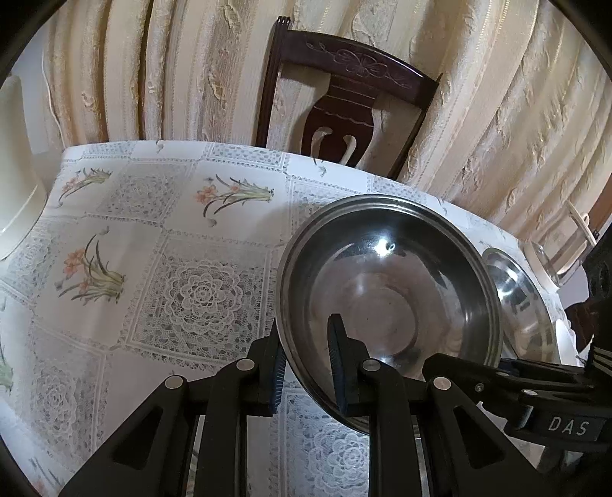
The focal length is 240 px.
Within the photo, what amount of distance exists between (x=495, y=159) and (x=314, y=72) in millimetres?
618

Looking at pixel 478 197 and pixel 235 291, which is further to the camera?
pixel 478 197

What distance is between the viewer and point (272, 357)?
0.085 m

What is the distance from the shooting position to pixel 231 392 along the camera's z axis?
64 mm

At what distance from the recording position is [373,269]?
0.171m

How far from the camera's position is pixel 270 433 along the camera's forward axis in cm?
10.6

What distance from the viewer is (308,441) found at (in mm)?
107

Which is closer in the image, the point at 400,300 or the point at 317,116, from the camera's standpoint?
the point at 400,300

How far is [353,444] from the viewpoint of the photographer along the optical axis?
110 millimetres

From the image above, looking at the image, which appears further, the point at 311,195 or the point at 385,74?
the point at 385,74

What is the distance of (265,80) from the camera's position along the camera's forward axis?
0.405m

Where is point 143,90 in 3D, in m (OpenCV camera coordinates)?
(-0.377, -0.389, 0.336)

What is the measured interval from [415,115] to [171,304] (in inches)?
24.42

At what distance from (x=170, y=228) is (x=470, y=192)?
0.862m

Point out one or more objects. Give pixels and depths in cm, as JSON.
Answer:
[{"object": "floral worktop", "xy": [152, 267], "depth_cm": 14.7}, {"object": "dark wooden chair", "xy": [344, 95], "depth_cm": 42.4}, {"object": "smaller steel bowl", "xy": [386, 301], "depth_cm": 16.5}]

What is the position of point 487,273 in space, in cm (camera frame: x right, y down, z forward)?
(12.9, 1.0, 13.1)

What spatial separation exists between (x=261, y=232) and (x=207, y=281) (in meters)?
0.064

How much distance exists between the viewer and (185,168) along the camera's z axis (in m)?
0.222
